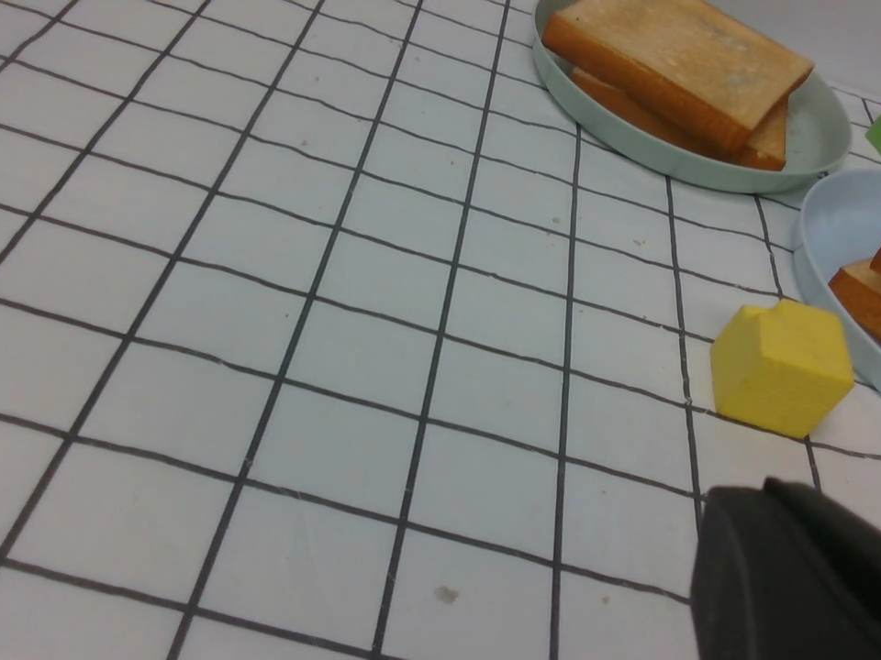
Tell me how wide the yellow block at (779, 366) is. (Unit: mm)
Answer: Approximately 51 mm.
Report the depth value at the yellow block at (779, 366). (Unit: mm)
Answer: Approximately 287 mm.
